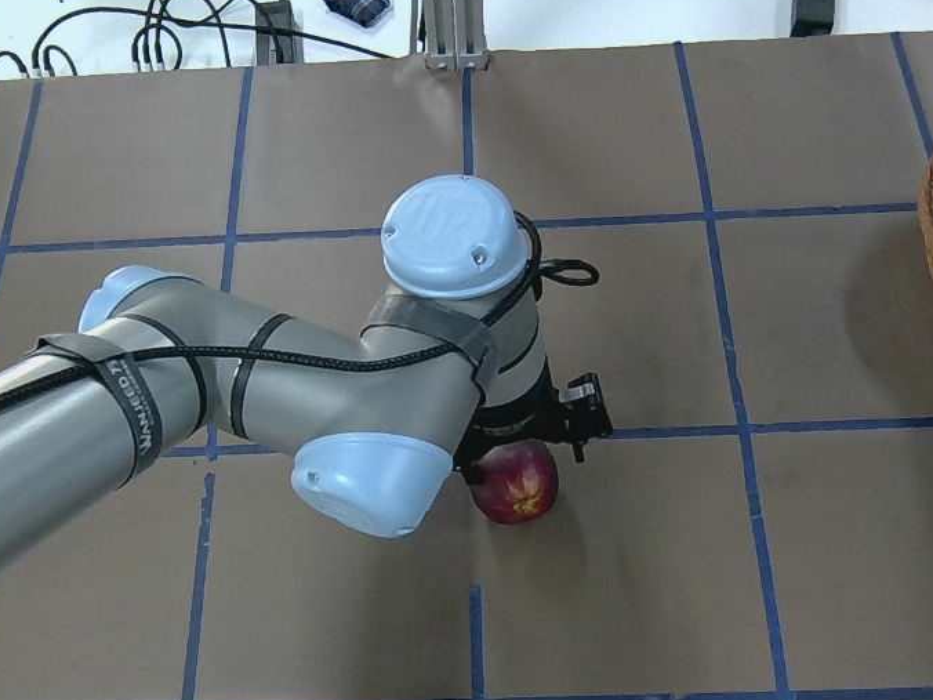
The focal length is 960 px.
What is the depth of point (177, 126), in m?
1.059
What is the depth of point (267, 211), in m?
0.999
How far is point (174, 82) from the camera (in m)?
1.092
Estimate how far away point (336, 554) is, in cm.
84.3
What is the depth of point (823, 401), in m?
0.878
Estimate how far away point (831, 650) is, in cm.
78.8
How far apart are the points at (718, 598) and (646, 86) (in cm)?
56.9
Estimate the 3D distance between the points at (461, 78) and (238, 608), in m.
0.618
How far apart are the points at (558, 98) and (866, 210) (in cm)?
34.0
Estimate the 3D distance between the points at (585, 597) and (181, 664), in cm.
34.7
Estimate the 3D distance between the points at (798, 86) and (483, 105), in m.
0.338
